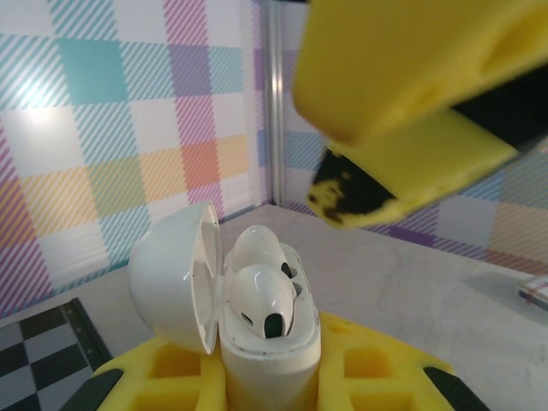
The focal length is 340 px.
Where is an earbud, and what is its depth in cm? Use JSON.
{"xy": [263, 293], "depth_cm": 6.3}
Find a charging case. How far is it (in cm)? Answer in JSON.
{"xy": [181, 277], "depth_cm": 5.6}
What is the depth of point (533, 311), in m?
0.410
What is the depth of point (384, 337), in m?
0.071
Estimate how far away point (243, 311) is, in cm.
6.4
